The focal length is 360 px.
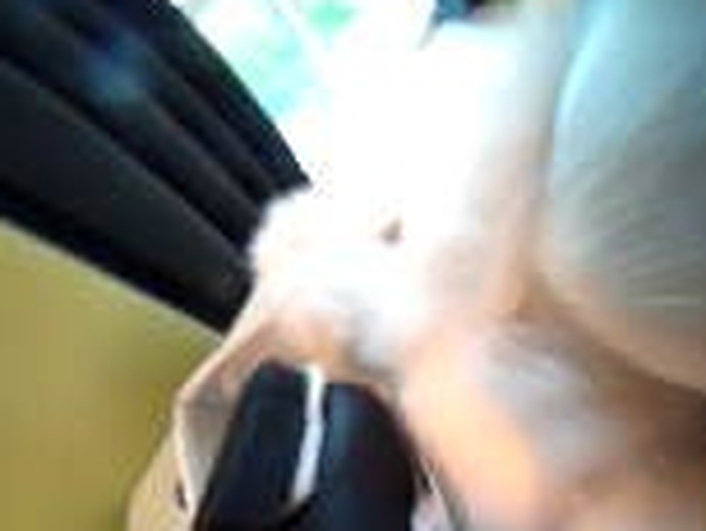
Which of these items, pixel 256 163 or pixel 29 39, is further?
pixel 256 163

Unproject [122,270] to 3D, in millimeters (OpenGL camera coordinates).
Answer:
(-280, 1, -383)

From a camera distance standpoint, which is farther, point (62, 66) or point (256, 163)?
point (256, 163)

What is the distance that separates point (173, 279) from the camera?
444 millimetres

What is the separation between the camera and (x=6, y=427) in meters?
0.194

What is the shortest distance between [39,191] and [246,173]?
1.019 feet

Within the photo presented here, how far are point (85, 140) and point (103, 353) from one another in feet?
0.772

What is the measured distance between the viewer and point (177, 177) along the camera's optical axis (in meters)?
0.430

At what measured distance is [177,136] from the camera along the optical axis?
1.358ft

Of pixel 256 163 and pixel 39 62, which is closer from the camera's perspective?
pixel 39 62

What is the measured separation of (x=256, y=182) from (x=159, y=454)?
0.430 meters

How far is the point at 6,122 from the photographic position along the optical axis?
22.8 cm

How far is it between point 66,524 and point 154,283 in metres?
0.343

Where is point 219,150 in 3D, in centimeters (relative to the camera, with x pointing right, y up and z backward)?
(-17.8, 17.2, -48.8)

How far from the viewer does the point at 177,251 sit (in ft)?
1.414

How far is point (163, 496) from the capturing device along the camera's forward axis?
31.9cm

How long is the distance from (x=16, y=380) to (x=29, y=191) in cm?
20.9

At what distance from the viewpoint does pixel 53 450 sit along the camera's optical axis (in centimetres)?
23.9

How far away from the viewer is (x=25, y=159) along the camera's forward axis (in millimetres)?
255

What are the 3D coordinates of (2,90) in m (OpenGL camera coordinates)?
(-0.301, 0.195, -0.214)

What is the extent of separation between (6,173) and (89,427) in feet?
0.975
